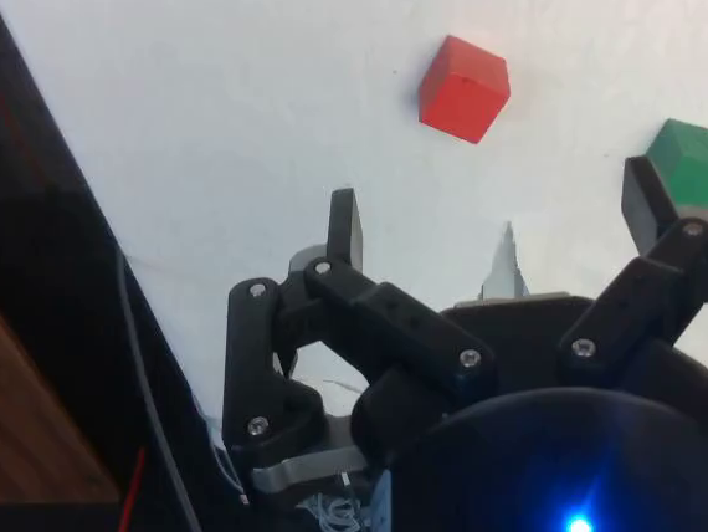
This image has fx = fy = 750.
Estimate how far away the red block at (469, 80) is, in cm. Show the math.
Physical size: about 6.6 cm
Edge pixels: (445, 132), (483, 50)
Apparent size = sqrt((483 - 445)^2 + (132 - 50)^2) = 90 px
Depth = focal length * physical size / apparent size = 750 * 6.6 / 90 = 55.0 cm
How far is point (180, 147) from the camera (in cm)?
63.7
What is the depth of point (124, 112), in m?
0.614
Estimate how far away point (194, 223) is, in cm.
69.9
